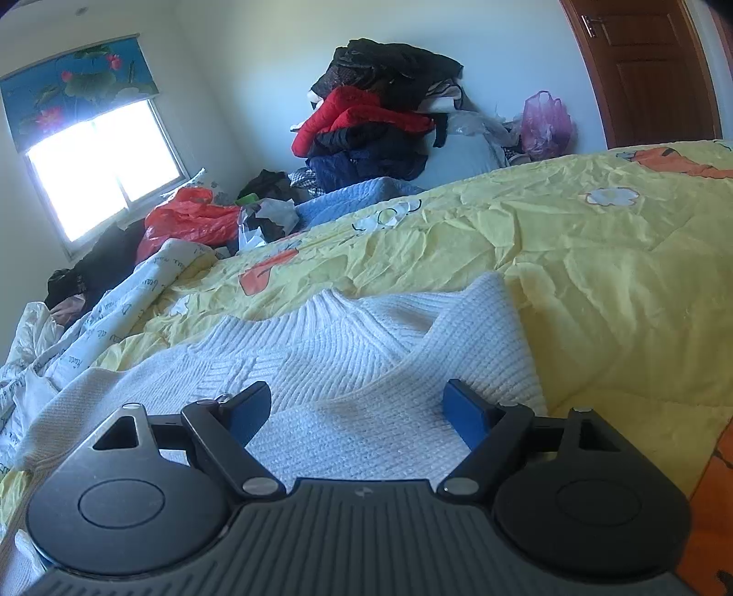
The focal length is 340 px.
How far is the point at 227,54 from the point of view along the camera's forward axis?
2.058 meters

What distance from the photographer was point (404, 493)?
0.055 meters

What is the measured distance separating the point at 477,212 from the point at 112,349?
0.543 metres

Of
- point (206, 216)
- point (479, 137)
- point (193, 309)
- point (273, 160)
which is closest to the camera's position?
point (193, 309)

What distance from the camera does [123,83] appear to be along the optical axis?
1.690 metres

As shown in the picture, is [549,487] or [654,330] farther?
[654,330]

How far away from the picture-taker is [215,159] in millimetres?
2415

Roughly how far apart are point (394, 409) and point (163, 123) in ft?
9.167

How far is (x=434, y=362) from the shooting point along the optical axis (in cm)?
16.0

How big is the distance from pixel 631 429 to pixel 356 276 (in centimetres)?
27.2

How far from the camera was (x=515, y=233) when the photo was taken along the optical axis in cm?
26.5

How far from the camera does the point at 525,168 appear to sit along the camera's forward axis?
411 millimetres

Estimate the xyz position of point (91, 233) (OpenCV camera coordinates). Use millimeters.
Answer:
(-1679, -453, 1631)

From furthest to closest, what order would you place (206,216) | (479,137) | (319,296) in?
(479,137), (206,216), (319,296)

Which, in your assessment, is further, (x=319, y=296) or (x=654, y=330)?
(x=319, y=296)

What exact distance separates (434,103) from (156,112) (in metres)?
2.042

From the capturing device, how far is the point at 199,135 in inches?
90.45

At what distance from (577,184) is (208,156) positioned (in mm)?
2719

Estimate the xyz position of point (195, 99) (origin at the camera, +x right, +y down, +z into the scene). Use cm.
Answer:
(-136.5, -171.7, 224.1)

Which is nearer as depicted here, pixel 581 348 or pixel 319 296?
pixel 581 348

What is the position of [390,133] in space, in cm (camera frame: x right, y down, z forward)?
(13.6, -75.7, 137.6)

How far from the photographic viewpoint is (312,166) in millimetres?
1500

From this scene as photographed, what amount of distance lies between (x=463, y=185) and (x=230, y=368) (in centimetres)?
37.3
